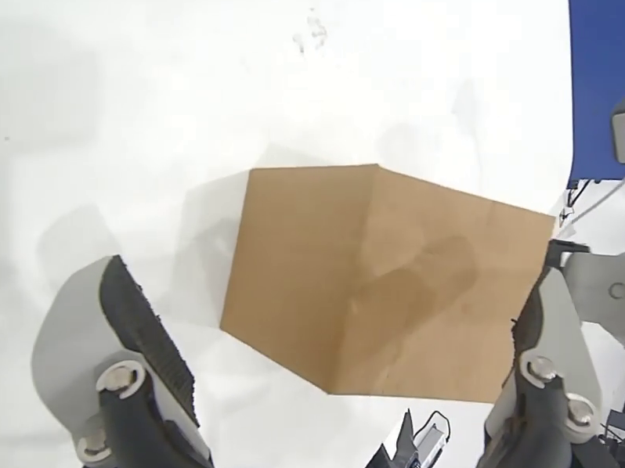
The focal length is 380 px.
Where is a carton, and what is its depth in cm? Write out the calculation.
Position in the image: (379, 286)
Edge pixels: (344, 395), (408, 175)
Apparent size = sqrt((408 - 344)^2 + (395 - 175)^2) = 229 px
True size: about 7.9 cm
Distance from the camera = focal length * true size / apparent size = 380 * 7.9 / 229 = 13.1 cm
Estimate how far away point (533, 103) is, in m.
0.40
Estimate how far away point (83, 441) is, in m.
0.07
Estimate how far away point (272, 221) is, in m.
0.16
